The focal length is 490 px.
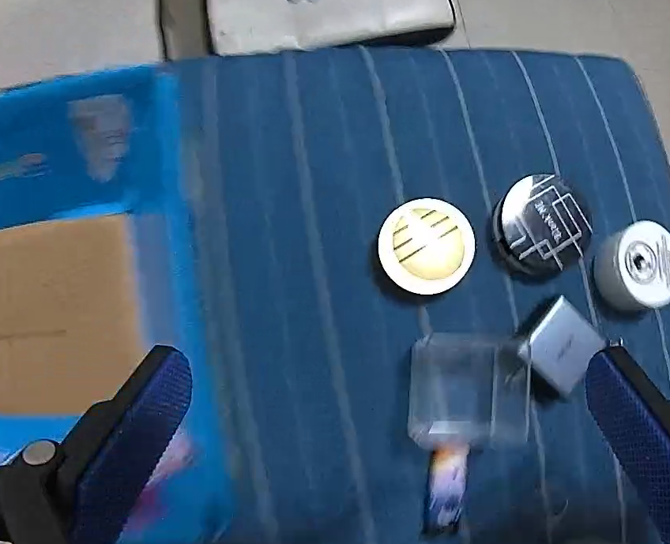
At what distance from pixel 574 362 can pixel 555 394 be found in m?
0.032

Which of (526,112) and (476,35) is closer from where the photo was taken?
(526,112)

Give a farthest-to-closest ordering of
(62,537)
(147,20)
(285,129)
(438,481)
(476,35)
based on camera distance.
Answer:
(476,35) → (147,20) → (285,129) → (438,481) → (62,537)

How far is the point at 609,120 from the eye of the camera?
14.24 inches

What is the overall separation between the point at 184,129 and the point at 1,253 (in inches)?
6.88

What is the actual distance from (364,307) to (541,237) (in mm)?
133

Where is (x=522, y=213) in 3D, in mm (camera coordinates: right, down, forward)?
(131, -39, 320)

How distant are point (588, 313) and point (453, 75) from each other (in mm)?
219

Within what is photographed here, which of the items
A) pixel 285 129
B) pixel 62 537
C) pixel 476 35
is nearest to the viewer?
pixel 62 537

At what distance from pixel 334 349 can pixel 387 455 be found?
8.2 centimetres

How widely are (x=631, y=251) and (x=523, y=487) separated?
19.4 cm

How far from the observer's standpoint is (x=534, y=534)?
0.993 ft

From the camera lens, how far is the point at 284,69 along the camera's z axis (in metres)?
0.351

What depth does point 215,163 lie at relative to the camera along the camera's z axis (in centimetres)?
33.6

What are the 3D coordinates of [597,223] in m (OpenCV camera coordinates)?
(0.209, -0.034, 0.346)

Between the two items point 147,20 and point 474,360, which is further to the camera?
point 147,20

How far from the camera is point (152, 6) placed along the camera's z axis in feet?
2.287

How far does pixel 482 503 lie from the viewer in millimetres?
306

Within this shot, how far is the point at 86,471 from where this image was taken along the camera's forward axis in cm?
7.6

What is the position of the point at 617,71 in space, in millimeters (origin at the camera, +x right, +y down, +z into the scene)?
(266, -184, 372)

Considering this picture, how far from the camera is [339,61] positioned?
1.166 feet

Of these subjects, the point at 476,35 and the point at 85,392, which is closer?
the point at 85,392

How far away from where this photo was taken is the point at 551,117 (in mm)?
359
